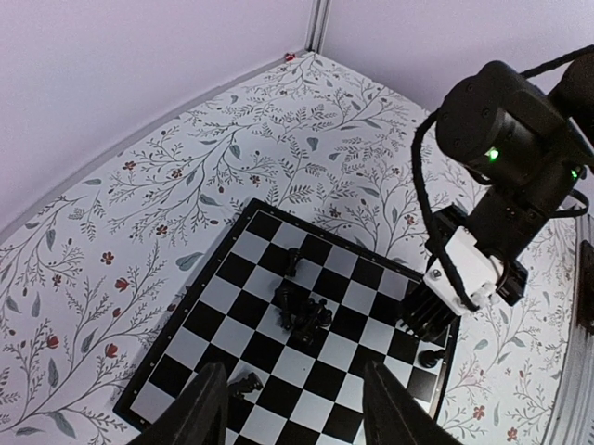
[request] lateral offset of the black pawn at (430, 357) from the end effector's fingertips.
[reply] 13.7 centimetres to the right.
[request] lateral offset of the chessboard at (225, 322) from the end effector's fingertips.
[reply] 6.6 centimetres to the left.
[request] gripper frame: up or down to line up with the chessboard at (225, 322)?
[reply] Down.
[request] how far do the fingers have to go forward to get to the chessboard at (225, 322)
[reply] 15.3 centimetres.
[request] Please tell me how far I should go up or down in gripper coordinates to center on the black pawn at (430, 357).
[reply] 16.1 centimetres down.
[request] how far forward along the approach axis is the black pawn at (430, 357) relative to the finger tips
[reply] 13.0 centimetres.
